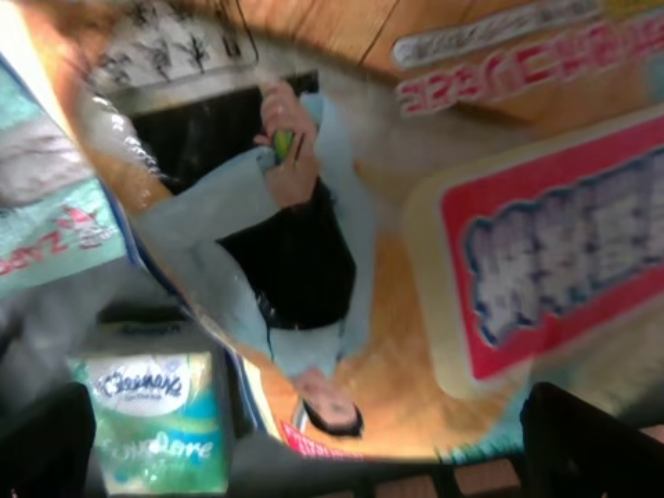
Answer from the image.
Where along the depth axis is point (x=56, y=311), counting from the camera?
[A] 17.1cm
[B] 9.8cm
[A]
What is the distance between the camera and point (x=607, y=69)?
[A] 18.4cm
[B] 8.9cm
[B]
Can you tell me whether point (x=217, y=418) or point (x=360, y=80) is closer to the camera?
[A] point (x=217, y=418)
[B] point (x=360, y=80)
[B]
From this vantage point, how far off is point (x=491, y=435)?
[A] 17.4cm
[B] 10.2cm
[B]
